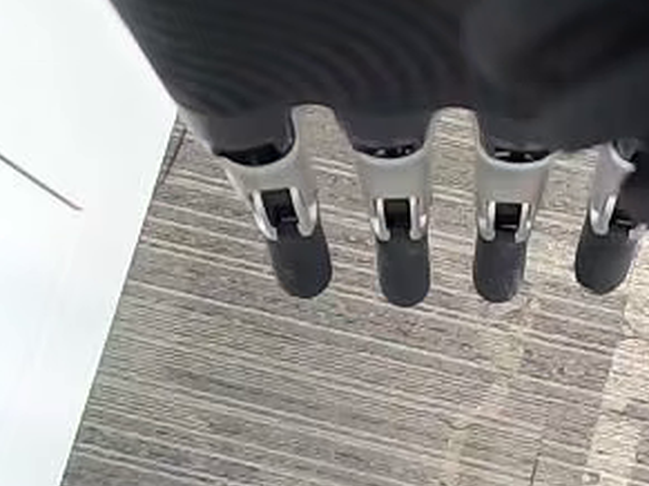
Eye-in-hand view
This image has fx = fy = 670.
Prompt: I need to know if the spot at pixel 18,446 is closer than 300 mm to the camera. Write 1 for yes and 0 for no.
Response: 0

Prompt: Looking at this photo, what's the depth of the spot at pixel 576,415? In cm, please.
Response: 55.2 cm

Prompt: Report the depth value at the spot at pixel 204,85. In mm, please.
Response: 98 mm

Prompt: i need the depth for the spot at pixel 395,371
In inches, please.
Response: 23.6 in

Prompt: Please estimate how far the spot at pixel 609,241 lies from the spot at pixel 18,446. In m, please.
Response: 0.574 m

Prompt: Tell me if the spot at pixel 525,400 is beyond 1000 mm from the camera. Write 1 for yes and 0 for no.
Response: 0

